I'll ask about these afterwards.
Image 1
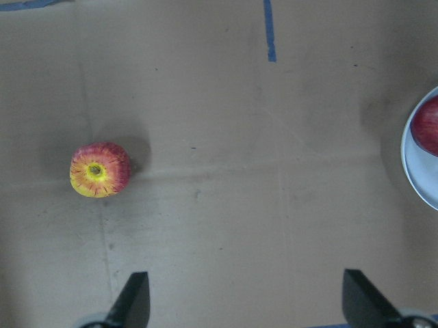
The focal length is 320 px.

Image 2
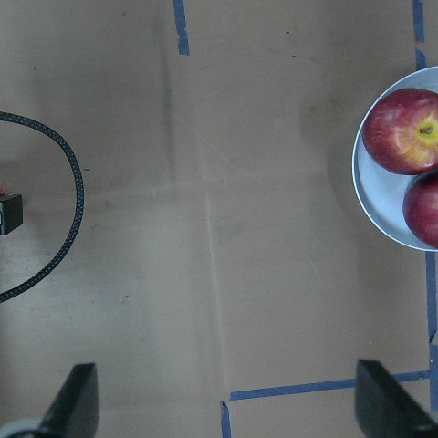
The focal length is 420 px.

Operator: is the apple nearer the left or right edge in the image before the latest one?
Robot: Left
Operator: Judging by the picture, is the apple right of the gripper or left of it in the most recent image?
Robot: Right
